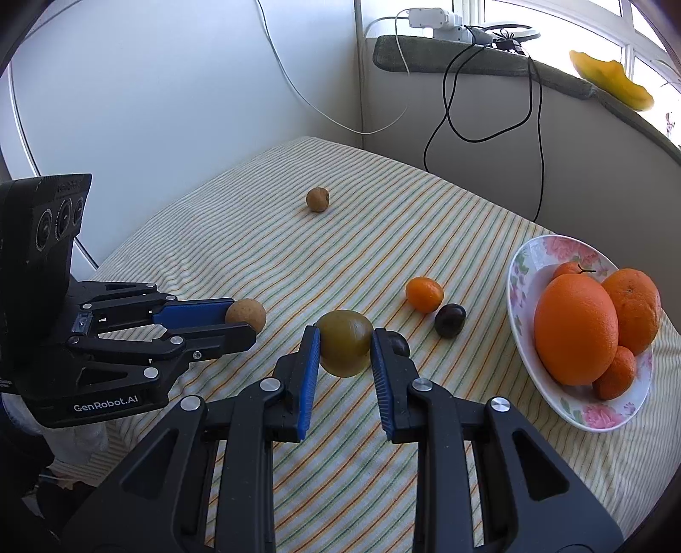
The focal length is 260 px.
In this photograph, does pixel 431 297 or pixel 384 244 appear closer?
pixel 431 297

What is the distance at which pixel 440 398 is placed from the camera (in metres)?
0.067

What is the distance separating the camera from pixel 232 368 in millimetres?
159

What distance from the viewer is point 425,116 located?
1.400 feet

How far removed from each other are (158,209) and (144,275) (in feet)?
0.481

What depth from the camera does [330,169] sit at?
33.3 cm

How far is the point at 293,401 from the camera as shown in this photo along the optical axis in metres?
0.069

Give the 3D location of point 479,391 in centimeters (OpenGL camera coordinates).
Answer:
(8.9, -7.9, -13.9)

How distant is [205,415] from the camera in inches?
2.39

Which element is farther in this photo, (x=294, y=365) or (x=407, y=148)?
(x=407, y=148)

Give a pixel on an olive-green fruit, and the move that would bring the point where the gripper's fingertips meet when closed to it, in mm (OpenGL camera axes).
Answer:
(344, 342), offset (0, 5, 20)

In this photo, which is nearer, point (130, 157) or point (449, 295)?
point (449, 295)

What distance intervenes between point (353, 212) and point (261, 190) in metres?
0.131

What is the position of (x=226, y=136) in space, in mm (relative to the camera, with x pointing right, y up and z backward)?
(-181, 208, -348)

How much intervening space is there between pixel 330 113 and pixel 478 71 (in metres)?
0.305

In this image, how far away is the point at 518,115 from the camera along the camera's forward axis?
0.299 metres

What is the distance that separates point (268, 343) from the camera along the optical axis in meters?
0.172

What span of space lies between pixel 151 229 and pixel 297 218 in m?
0.214
